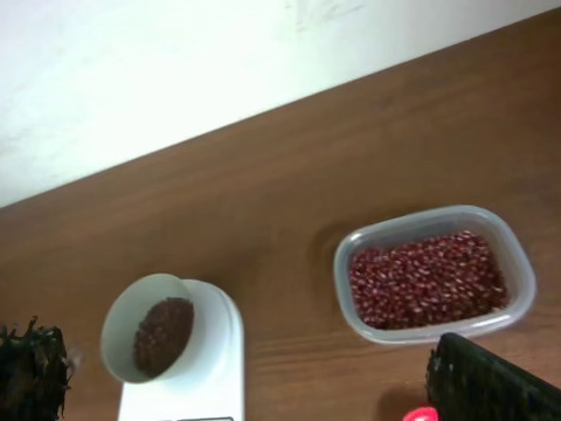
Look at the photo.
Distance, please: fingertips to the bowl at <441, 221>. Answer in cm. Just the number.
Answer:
33.4
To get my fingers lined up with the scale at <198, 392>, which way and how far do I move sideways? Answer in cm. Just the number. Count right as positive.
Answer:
-6.1
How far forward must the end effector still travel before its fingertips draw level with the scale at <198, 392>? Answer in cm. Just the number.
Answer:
22.1
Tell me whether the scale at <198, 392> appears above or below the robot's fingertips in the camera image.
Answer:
below
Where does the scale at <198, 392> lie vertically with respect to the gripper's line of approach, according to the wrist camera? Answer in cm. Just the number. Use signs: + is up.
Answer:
-28.2
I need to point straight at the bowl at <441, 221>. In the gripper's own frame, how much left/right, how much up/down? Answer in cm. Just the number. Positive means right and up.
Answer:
18.3, -9.3
